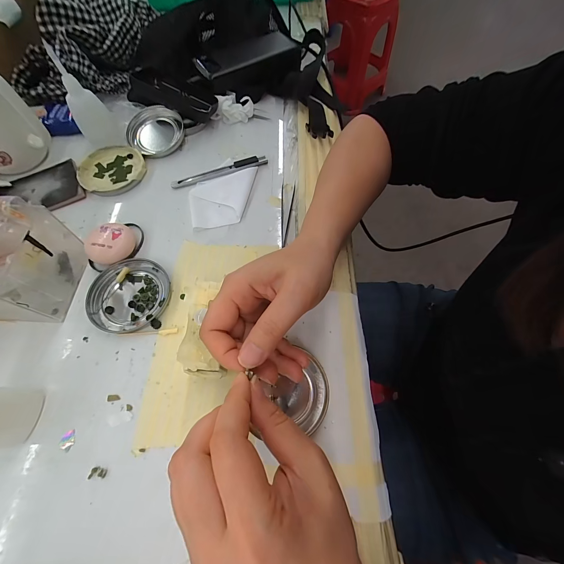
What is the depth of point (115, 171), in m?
0.34
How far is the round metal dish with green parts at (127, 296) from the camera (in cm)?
27.0
